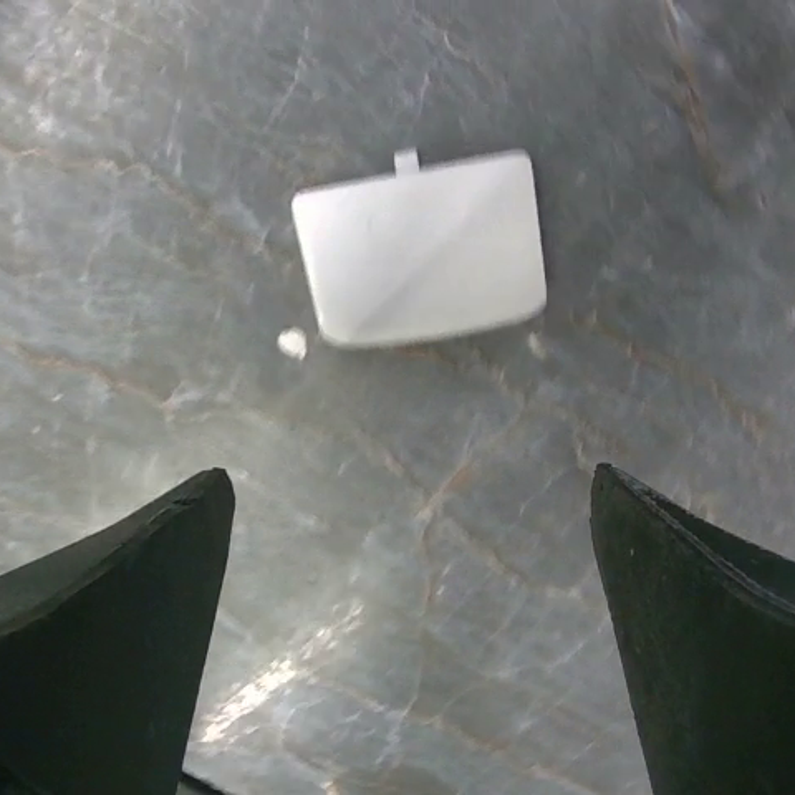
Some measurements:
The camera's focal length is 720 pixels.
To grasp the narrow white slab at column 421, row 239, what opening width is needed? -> 4.9 cm
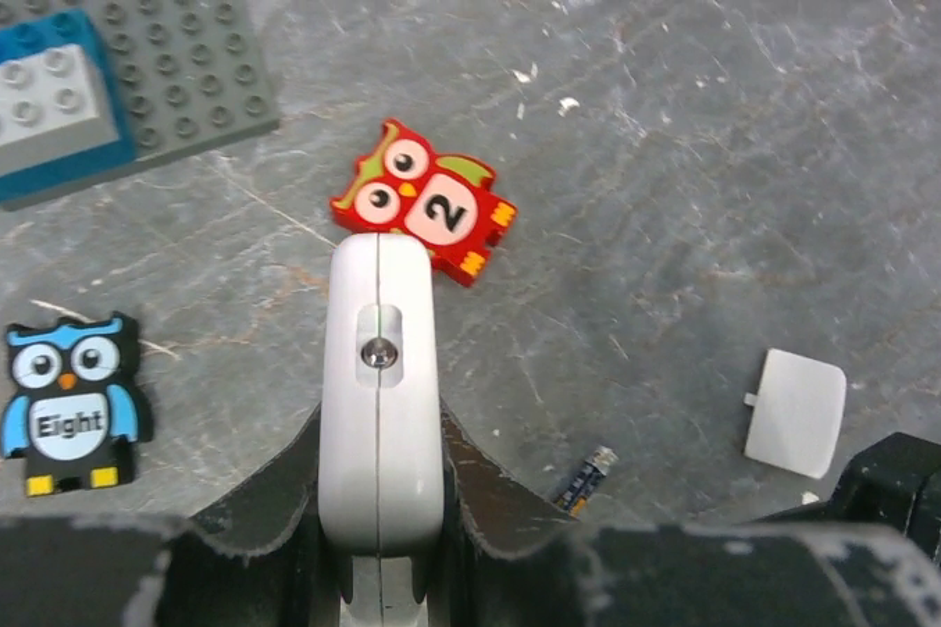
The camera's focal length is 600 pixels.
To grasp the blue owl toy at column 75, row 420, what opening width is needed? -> 5.3 cm
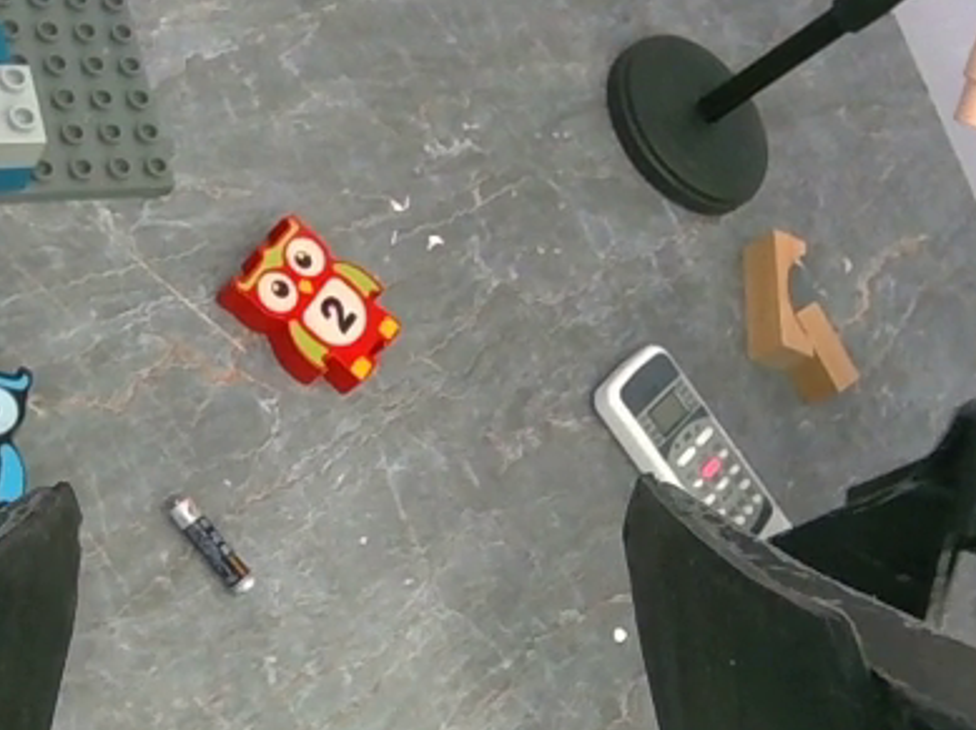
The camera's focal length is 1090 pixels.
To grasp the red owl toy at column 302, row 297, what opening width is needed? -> 6.8 cm
